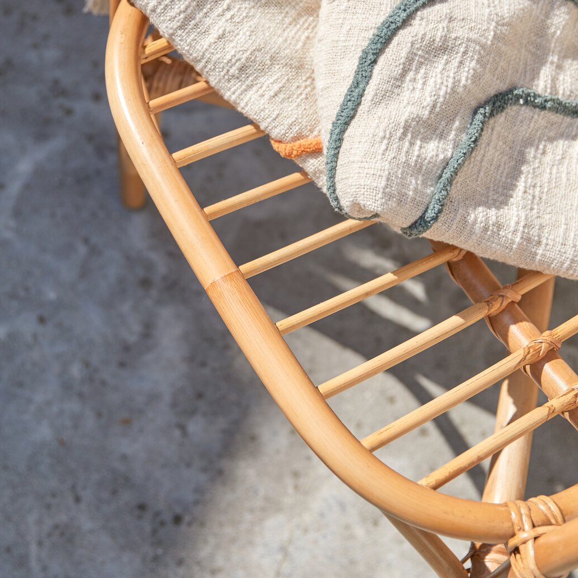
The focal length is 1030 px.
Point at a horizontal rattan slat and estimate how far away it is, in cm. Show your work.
Pixel: (423, 338)
Endpoints: (322, 393), (549, 275)
Apparent span = sqrt((549 - 322)**2 + (393 - 275)**2) = 256 px
Real span ~ 20.9 cm
Distance from the camera = focal length * real span / apparent span = 1030 * 20.9 / 256 = 84.1 cm
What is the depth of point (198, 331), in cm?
121.5
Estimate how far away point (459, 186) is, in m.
0.819
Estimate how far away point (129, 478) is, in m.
1.153
